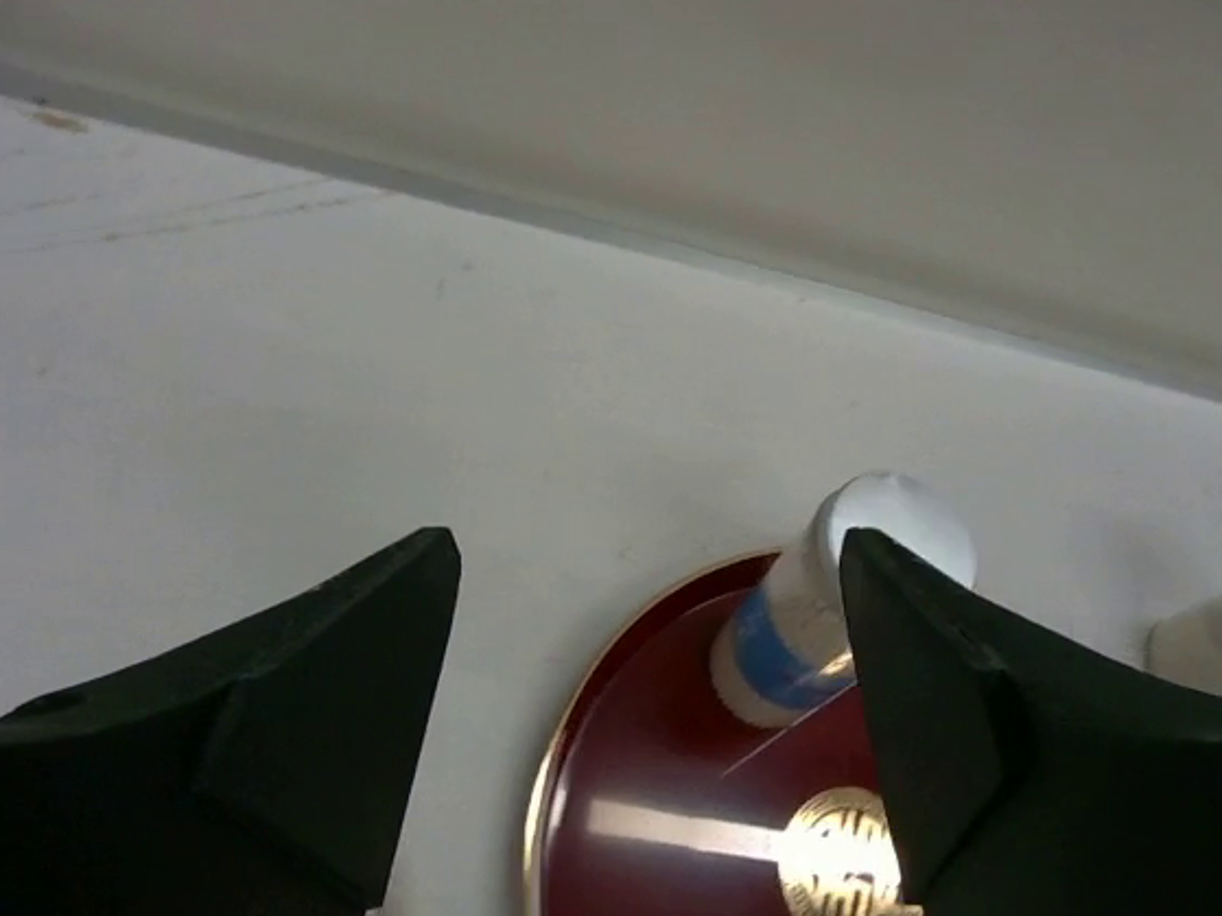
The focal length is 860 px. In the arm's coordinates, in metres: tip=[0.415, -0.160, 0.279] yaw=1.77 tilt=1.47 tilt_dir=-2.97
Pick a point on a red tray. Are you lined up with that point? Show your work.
Red tray: pixel (661, 834)
Where the gripper would land if lowered straight down: (494, 822)
Gap right in the image ~ 0.073 m
Gap up in the image ~ -0.002 m
Image right, in the arm's axes = (cos(yaw), sin(yaw)) = (cos(1.77), sin(1.77)) = (-0.198, 0.980)
Image up, in the arm's axes = (-sin(yaw), cos(yaw)) = (-0.980, -0.198)
Move = gap right * image right + gap up * image up = 0.073 * (-0.198, 0.980) + (-0.002) * (-0.980, -0.198) = (-0.012, 0.072) m
Target = tip + move = (0.415, -0.160) + (-0.012, 0.072) = (0.403, -0.088) m
Distance to move = sqrt((-0.012)**2 + 0.072**2) = 0.073 m
Lined up (within 0.02 m)? 0.073 >= 0.02, so no
